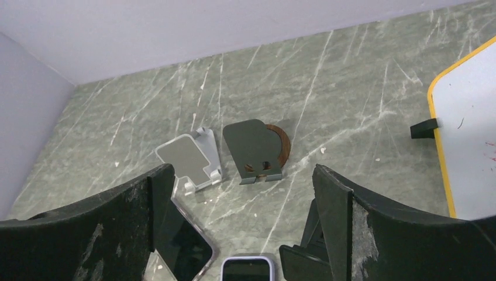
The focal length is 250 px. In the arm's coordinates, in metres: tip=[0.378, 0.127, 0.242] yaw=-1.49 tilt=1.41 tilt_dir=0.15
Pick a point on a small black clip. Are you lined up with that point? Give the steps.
Small black clip: pixel (423, 128)
Spot straight below the gripper: (313, 235)
Gap right in the image ≈ 0.156 m
Gap up in the image ≈ 0.115 m
Image right, in the arm's axes = (cos(yaw), sin(yaw)) = (cos(-1.49), sin(-1.49)) = (0.081, -0.997)
Image up, in the arm's axes = (-sin(yaw), cos(yaw)) = (0.997, 0.081)
Move = gap right × image right + gap up × image up = 0.156 × (0.081, -0.997) + 0.115 × (0.997, 0.081) = (0.127, -0.146) m
New position = tip + move = (0.378, 0.127) + (0.127, -0.146) = (0.505, -0.019) m
Length of the move = √(0.127² + (-0.146)²) = 0.194 m
Lined up (within 0.02 m)? 0.194 ≥ 0.02, so no
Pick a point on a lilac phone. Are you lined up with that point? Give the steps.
Lilac phone: pixel (247, 270)
Spot straight below the gripper: (313, 235)
Gap right in the image ≈ -0.093 m
Gap up in the image ≈ -0.039 m
Image right, in the arm's axes = (cos(yaw), sin(yaw)) = (cos(-1.49), sin(-1.49)) = (0.081, -0.997)
Image up, in the arm's axes = (-sin(yaw), cos(yaw)) = (0.997, 0.081)
Move = gap right × image right + gap up × image up = -0.093 × (0.081, -0.997) + (-0.039) × (0.997, 0.081) = (-0.046, 0.090) m
New position = tip + move = (0.378, 0.127) + (-0.046, 0.090) = (0.332, 0.217) m
Length of the move = √((-0.046)² + 0.090²) = 0.101 m
Lined up (within 0.02 m)? 0.101 ≥ 0.02, so no
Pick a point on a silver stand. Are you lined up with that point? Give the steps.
Silver stand: pixel (187, 158)
Spot straight below the gripper: (313, 235)
Gap right in the image ≈ -0.172 m
Gap up in the image ≈ 0.116 m
Image right, in the arm's axes = (cos(yaw), sin(yaw)) = (cos(-1.49), sin(-1.49)) = (0.081, -0.997)
Image up, in the arm's axes = (-sin(yaw), cos(yaw)) = (0.997, 0.081)
Move = gap right × image right + gap up × image up = -0.172 × (0.081, -0.997) + 0.116 × (0.997, 0.081) = (0.102, 0.181) m
New position = tip + move = (0.378, 0.127) + (0.102, 0.181) = (0.480, 0.308) m
Length of the move = √(0.102² + 0.181²) = 0.208 m
Lined up (within 0.02 m)? 0.208 ≥ 0.02, so no
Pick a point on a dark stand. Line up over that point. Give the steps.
Dark stand: pixel (251, 143)
Spot straight below the gripper: (313, 235)
Gap right in the image ≈ -0.064 m
Gap up in the image ≈ 0.122 m
Image right, in the arm's axes = (cos(yaw), sin(yaw)) = (cos(-1.49), sin(-1.49)) = (0.081, -0.997)
Image up, in the arm's axes = (-sin(yaw), cos(yaw)) = (0.997, 0.081)
Move = gap right × image right + gap up × image up = -0.064 × (0.081, -0.997) + 0.122 × (0.997, 0.081) = (0.116, 0.074) m
New position = tip + move = (0.378, 0.127) + (0.116, 0.074) = (0.494, 0.201) m
Length of the move = √(0.116² + 0.074²) = 0.138 m
Lined up before moving (within 0.02 m)? 0.138 ≥ 0.02, so no
